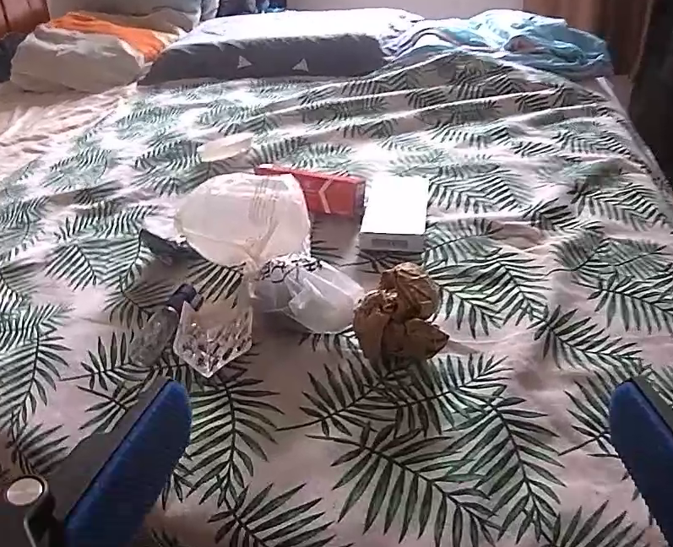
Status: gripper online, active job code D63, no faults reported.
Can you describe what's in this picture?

The picture shows a bed covered with a green leaf-print sheet, with a red box, a white box, a clear patterned dish, a pale plastic bag and a crumpled brown item on it, pillows and bedding at the back, and two blue gripper jaws in front.

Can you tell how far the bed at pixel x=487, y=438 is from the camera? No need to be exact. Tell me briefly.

That's 13 inches.

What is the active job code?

The active job code is D63.

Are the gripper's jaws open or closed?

The gripper is open, with its two blue-padded jaws wide apart.

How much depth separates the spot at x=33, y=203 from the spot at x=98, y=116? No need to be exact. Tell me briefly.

14 inches.

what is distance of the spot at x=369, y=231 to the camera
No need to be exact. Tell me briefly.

The camera is 21 inches from the spot at x=369, y=231.

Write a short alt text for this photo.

A gripper faces a bed with a leaf-patterned sheet, where boxes, plastic items and crumpled brown paper lie in a group.

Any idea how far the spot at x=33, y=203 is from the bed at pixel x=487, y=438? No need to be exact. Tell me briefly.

Roughly 27 inches in a straight line.

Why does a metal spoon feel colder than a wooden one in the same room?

Metal conducts heat away from your hand faster than wood does, so it feels colder even at the same temperature.

